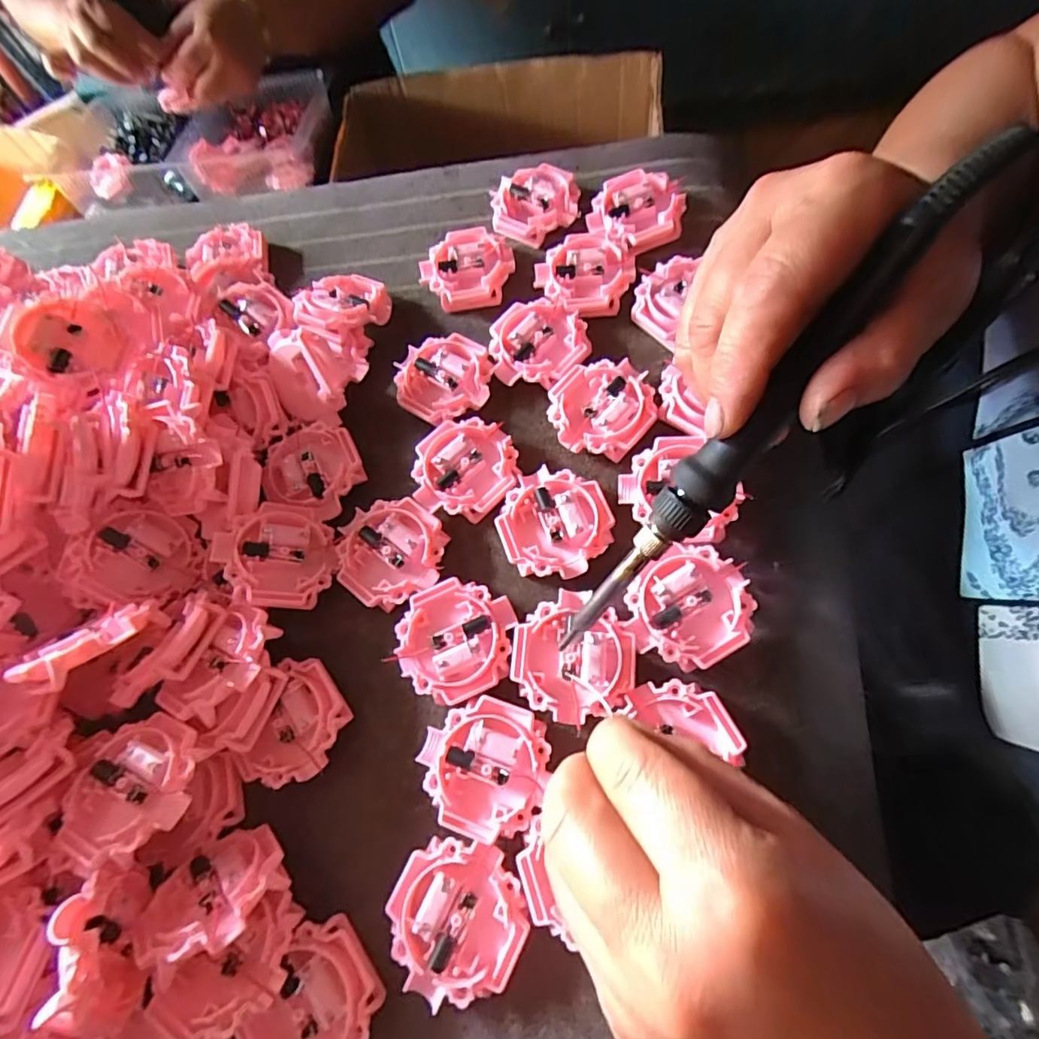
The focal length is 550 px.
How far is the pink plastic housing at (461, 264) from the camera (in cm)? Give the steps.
Endpoints: (418, 267), (515, 267)
Physical span ≈ 5.9 cm
Span in the image = 515 - 418 = 97 px
Depth = focal length · physical span / span in the image = 550 · 5.9 / 97 = 33.5 cm
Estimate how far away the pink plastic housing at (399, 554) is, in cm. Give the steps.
Endpoints: (391, 501), (391, 611)
Physical span ≈ 5.3 cm
Span in the image = 611 - 501 = 110 px
Depth = focal length · physical span / span in the image = 550 · 5.3 / 110 = 26.5 cm
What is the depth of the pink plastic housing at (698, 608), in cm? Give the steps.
Endpoints: (624, 603), (756, 603)
Physical span ≈ 5.7 cm
Span in the image = 756 - 624 = 132 px
Depth = focal length · physical span / span in the image = 550 · 5.7 / 132 = 23.8 cm
